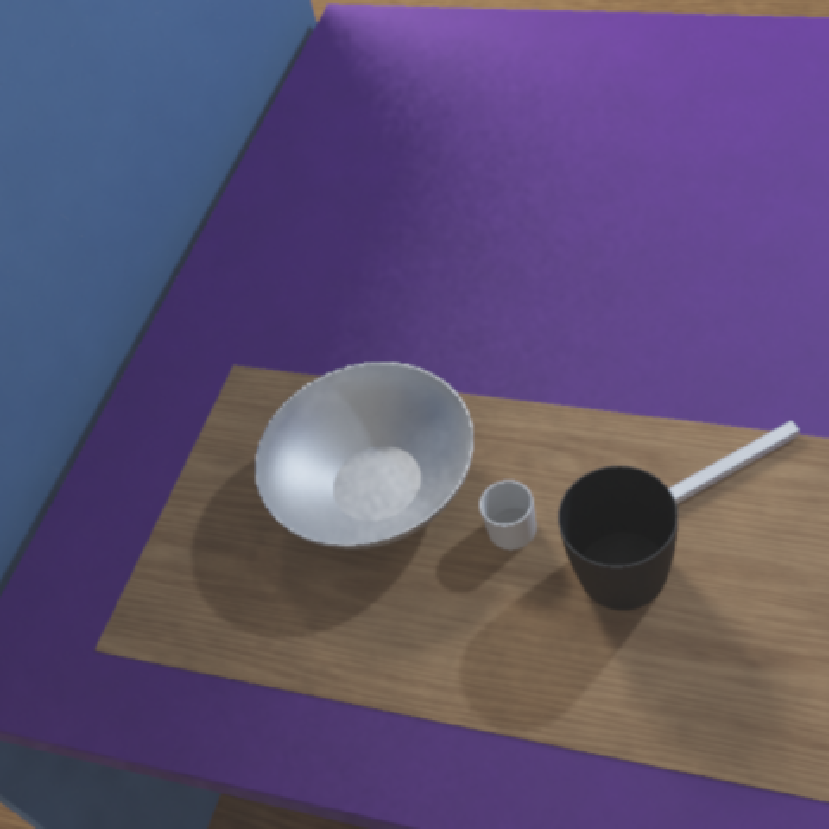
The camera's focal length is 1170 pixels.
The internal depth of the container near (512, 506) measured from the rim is 4.3 centimetres.
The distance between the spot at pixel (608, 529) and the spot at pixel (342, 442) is 28.6 centimetres.
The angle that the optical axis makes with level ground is 51 degrees.
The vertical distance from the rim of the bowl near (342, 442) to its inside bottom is 5.8 centimetres.
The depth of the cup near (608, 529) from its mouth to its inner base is 9.2 centimetres.
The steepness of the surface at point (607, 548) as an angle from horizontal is 1 degree.
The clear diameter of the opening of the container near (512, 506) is 4.6 centimetres.
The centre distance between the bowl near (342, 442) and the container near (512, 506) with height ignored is 14.7 centimetres.
